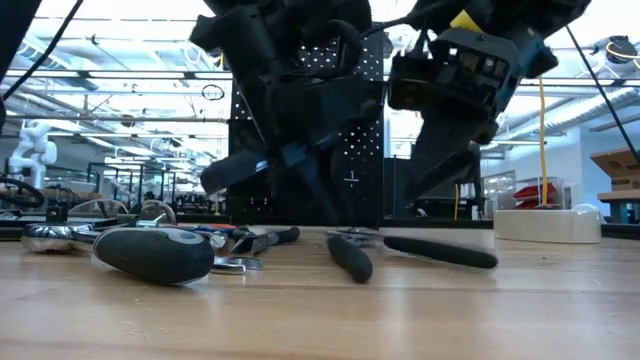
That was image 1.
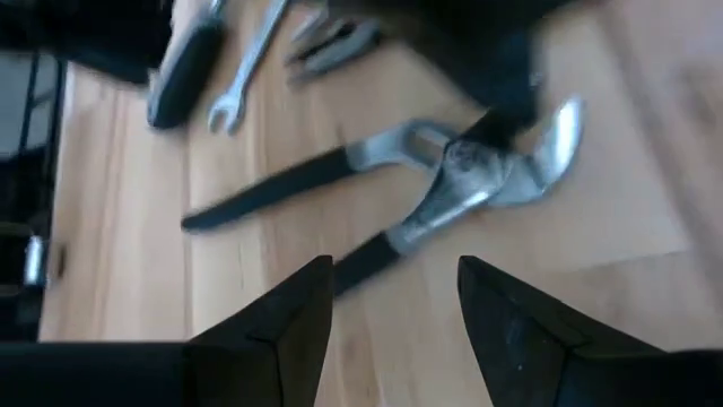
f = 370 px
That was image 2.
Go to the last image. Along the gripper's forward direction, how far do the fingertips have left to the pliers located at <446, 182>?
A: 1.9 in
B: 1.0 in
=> A
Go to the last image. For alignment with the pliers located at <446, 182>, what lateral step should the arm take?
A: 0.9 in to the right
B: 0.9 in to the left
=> A
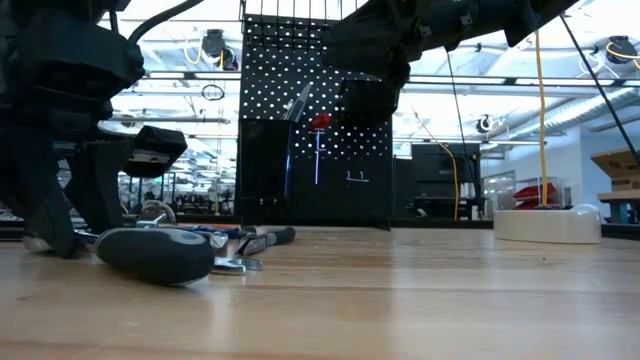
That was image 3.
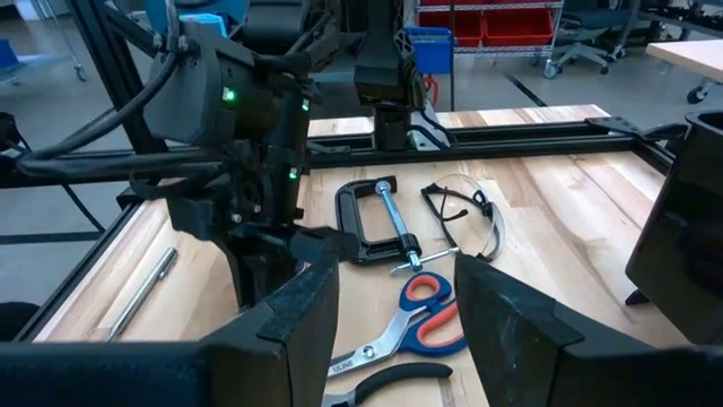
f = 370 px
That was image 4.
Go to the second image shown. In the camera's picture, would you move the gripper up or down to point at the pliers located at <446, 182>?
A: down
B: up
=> B
